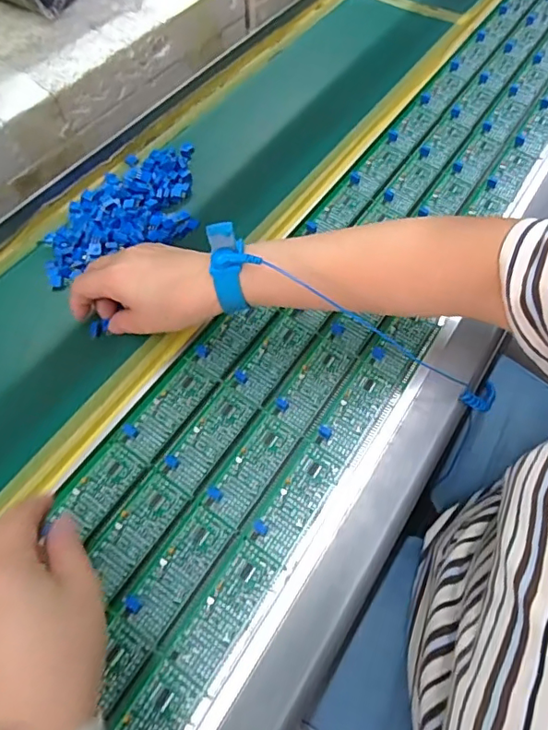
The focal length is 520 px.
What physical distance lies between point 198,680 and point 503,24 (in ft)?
2.57

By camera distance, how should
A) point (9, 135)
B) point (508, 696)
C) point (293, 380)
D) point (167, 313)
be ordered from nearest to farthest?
point (508, 696) → point (167, 313) → point (293, 380) → point (9, 135)

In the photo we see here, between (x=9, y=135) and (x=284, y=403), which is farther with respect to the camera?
(x=9, y=135)

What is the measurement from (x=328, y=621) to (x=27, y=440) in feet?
0.85

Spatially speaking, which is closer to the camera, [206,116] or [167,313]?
[167,313]

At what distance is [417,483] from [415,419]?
0.154 ft

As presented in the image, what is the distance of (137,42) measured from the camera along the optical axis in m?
0.55

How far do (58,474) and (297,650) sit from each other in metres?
0.20

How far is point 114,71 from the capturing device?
54.8 centimetres

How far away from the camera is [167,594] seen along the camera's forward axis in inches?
14.82

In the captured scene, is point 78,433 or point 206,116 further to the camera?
point 206,116

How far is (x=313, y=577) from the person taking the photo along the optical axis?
0.36 m

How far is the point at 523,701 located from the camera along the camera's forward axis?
0.761ft

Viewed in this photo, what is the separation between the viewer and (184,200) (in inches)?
19.96

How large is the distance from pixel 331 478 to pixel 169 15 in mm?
530

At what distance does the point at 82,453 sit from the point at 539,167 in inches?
20.13

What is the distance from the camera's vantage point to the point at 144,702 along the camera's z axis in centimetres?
35.3

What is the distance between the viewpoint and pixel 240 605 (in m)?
0.37

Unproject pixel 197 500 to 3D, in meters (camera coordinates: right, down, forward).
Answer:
(-0.052, 0.094, 0.399)

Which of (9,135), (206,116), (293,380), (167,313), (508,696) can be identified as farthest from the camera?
(206,116)

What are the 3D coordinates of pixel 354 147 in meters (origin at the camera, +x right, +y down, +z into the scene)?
(0.088, -0.236, 0.535)

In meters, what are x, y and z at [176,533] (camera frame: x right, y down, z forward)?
(-0.065, 0.113, 0.391)

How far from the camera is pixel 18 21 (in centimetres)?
54.6
